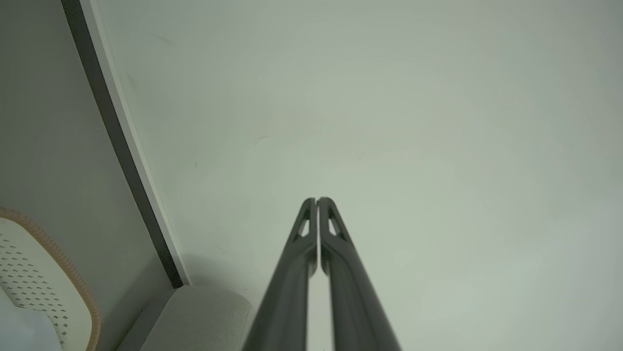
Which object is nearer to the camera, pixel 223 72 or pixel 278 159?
pixel 223 72

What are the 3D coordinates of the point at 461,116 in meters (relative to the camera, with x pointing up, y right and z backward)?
(0.158, 0.340, -0.532)

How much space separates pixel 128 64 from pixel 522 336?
64.29 inches

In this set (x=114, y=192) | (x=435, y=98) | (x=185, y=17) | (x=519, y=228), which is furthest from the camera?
(x=519, y=228)

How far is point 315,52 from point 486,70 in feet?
1.184

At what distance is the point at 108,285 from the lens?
1.857 feet

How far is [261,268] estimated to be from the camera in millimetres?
788

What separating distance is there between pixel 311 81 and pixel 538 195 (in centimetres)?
67.2

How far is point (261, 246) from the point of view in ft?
2.427

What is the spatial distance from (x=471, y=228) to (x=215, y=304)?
759mm

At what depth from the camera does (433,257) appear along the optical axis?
0.744 m

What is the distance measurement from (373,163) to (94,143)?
0.660m

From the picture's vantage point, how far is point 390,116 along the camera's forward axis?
1.763ft

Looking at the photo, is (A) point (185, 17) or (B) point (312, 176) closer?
(A) point (185, 17)

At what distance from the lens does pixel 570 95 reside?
0.496m

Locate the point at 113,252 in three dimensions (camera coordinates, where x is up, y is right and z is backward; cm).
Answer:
(-16.9, -50.7, -58.5)

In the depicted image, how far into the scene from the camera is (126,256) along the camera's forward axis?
0.627 metres

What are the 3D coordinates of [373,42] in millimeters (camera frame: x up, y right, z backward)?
(286, 122, -465)

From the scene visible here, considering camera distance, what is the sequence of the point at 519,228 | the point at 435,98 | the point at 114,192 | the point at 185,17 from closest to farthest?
1. the point at 185,17
2. the point at 435,98
3. the point at 114,192
4. the point at 519,228

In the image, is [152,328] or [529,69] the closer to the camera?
[529,69]

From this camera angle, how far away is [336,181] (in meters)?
0.621

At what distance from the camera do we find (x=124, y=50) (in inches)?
18.82

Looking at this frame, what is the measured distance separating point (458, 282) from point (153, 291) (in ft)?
3.296
